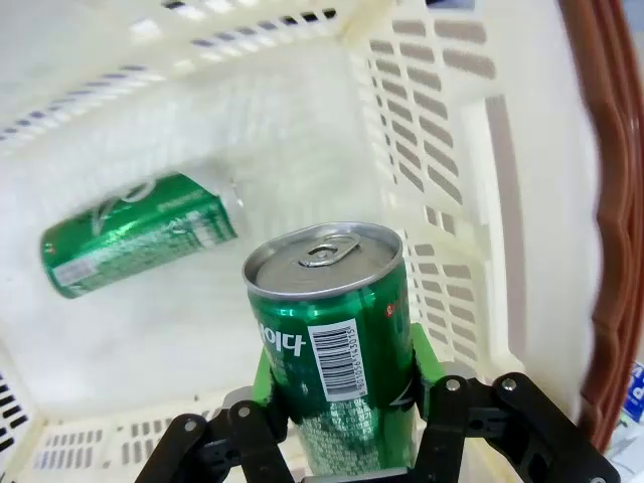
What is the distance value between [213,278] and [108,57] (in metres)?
0.17

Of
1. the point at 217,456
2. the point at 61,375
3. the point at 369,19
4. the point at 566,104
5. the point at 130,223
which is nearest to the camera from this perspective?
the point at 566,104

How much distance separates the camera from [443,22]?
4.34 inches

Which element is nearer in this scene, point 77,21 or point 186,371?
point 77,21

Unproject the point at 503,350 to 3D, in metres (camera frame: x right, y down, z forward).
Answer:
(0.076, 0.044, 0.137)

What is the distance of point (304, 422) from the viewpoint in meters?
0.11

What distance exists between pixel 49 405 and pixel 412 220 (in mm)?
358

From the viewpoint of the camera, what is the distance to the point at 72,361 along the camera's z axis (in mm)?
251

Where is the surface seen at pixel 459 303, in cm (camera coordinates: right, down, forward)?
(6.7, 2.8, 17.0)

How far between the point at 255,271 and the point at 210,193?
0.11 metres

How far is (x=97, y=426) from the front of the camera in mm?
254

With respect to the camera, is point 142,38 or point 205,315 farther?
point 205,315

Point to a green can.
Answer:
(327, 332)

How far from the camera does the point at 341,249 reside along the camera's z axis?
11.3 cm

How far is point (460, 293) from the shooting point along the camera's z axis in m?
0.17

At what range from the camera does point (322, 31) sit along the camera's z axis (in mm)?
187

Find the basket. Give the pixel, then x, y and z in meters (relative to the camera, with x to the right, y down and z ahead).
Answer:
(453,150), at (0.054, -0.040, 0.141)

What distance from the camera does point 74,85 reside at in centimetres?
13.4

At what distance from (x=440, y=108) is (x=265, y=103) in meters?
0.13
